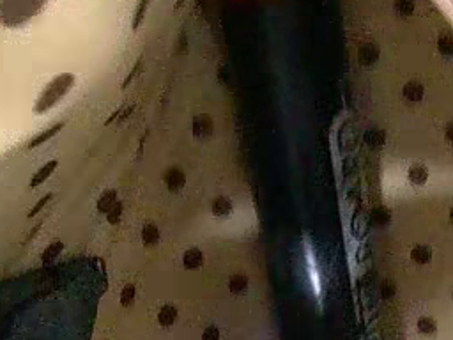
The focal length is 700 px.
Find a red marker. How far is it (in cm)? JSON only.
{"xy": [315, 270], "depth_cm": 11.9}
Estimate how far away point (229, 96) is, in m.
0.122
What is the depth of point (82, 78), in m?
0.074
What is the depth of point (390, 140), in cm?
12.9
